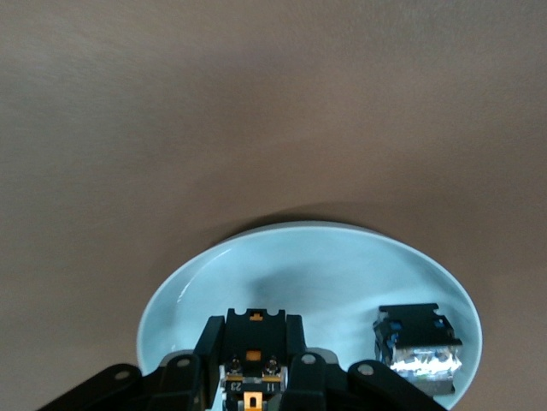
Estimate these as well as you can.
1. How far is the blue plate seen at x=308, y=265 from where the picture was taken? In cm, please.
17.0
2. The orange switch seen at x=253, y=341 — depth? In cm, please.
14.3
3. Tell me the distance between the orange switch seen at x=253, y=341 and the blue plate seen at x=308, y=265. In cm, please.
4.7
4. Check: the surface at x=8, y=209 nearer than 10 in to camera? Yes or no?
Yes
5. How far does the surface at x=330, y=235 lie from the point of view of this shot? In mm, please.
160
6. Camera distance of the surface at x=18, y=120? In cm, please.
14.3
